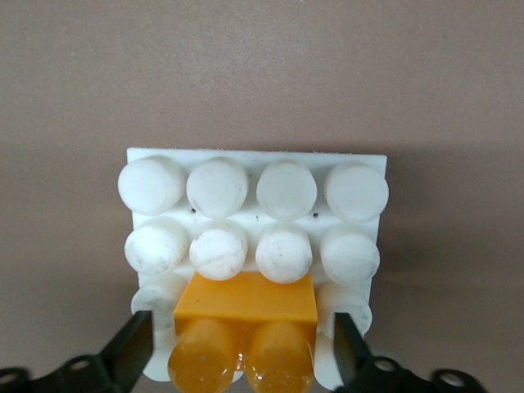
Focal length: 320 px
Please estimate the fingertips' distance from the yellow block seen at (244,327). Approximately 28 mm
